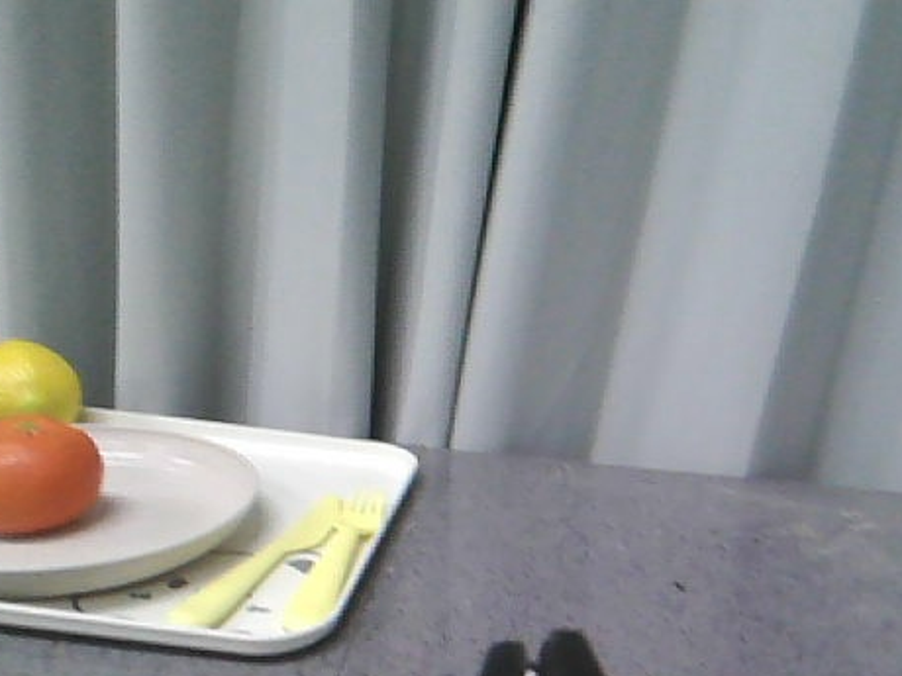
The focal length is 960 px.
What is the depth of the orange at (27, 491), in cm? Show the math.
Real span ≈ 6.2 cm
Opposite edges: (27, 416), (27, 533)
Span in the image = 533 - 416 = 117 px
Depth = focal length × real span / span in the image = 960 × 6.2 / 117 = 50.9 cm
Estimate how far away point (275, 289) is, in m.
0.700
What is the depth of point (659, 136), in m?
0.680
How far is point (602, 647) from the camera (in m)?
0.476
